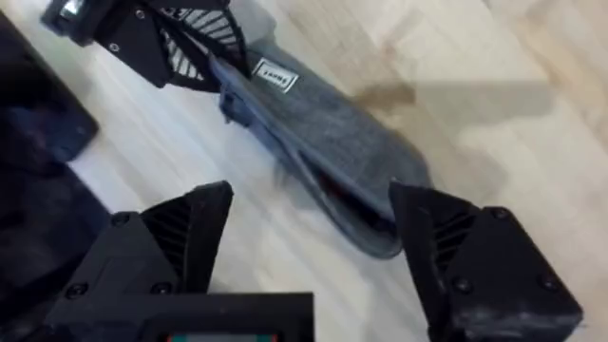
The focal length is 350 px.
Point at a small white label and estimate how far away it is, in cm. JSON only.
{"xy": [277, 75], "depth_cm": 29.7}
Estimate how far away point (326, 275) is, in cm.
38.2
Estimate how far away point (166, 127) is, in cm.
38.1
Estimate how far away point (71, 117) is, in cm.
39.2
